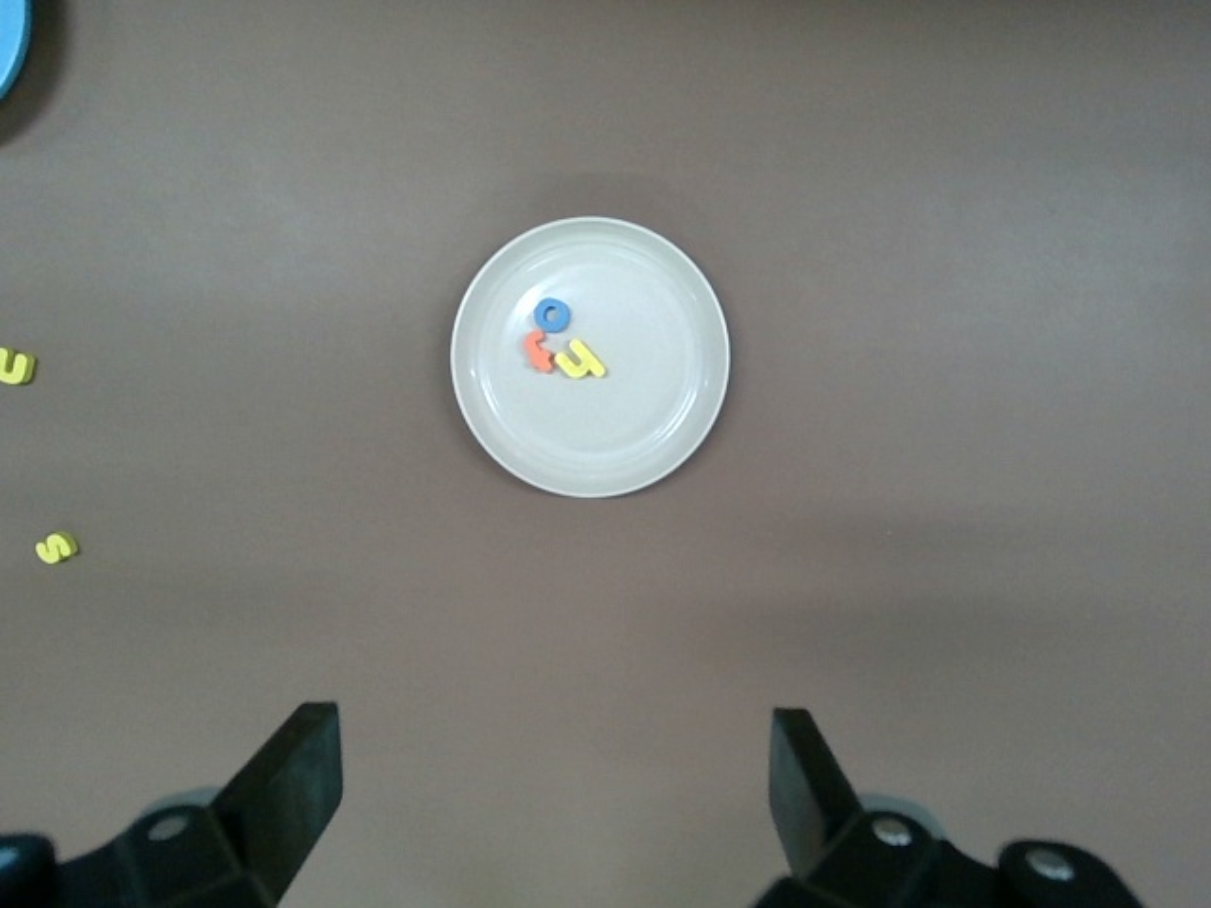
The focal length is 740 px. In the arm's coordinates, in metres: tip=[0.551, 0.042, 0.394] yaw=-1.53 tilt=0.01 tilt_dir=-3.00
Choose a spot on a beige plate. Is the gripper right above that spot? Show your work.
Beige plate: at (644, 426)
Spot straight below the gripper: (590, 470)
Error right in the image ~ 0.041 m
Error up in the image ~ 0.032 m
Image right, in the arm's axes = (cos(yaw), sin(yaw)) = (cos(-1.53), sin(-1.53)) = (0.041, -0.999)
Image up, in the arm's axes = (-sin(yaw), cos(yaw)) = (0.999, 0.041)
Move = error right * image right + error up * image up = 0.041 * (0.041, -0.999) + 0.032 * (0.999, 0.041) = (0.034, -0.040) m
New position = tip + move = (0.551, 0.042) + (0.034, -0.040) = (0.585, 0.002) m
Distance to move = sqrt(0.034**2 + (-0.040)**2) = 0.052 m
Lined up (within 0.02 m)? 0.052 >= 0.02, so no
